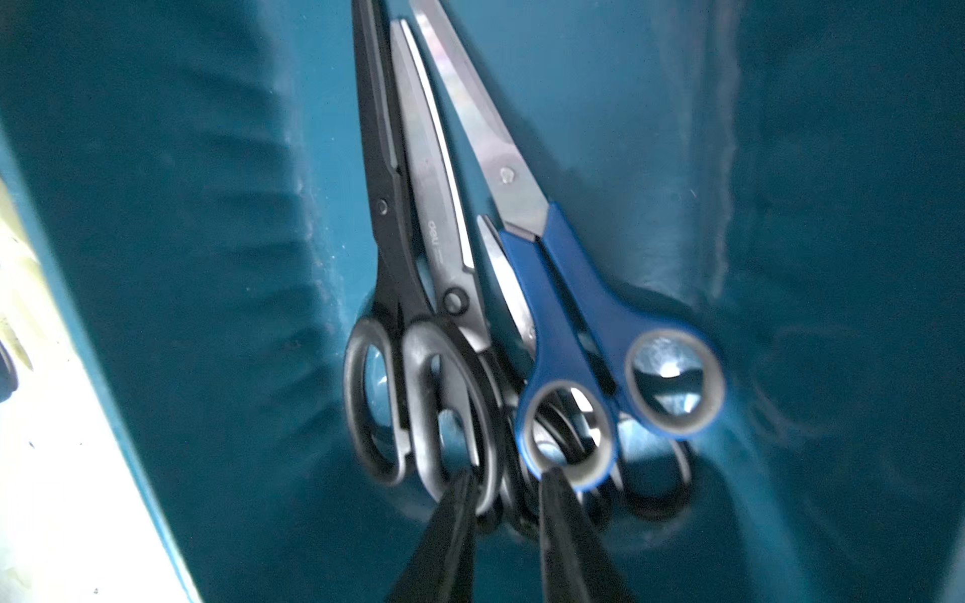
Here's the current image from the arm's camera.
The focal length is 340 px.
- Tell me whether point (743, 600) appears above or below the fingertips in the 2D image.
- Below.
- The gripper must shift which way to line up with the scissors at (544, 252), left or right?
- Right.
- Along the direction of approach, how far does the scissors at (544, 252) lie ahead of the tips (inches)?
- 1.4in.
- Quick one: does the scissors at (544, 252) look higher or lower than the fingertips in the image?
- Higher.
